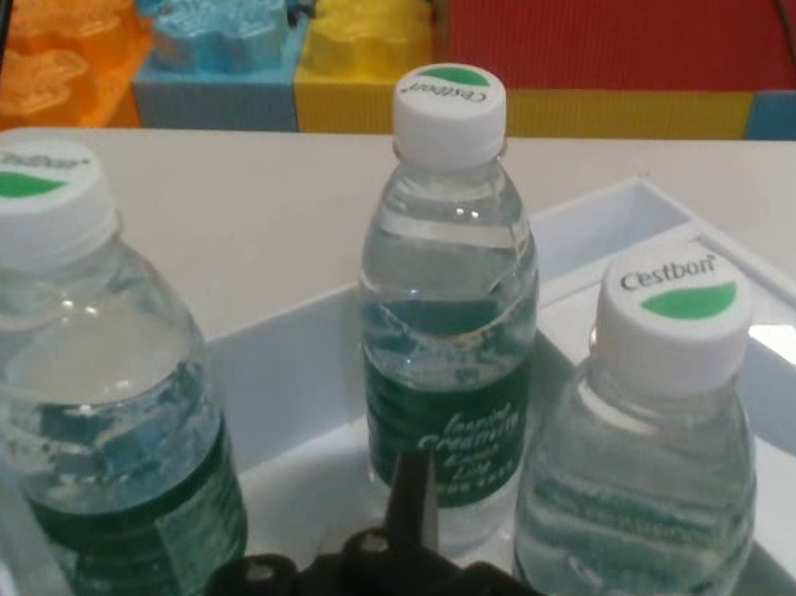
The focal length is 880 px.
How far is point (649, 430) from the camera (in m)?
0.192
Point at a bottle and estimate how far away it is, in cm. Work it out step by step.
Position in the image: (636, 491)
Endpoints: (544, 423), (749, 432)
Size in the image = √((749 - 544)² + (432 - 423)²) = 205 px
Actual size ≈ 4.7 cm
Distance = focal length · actual size / size in the image = 880 · 4.7 / 205 = 20.2 cm
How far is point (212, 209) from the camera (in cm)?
52.0
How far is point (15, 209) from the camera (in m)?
0.194
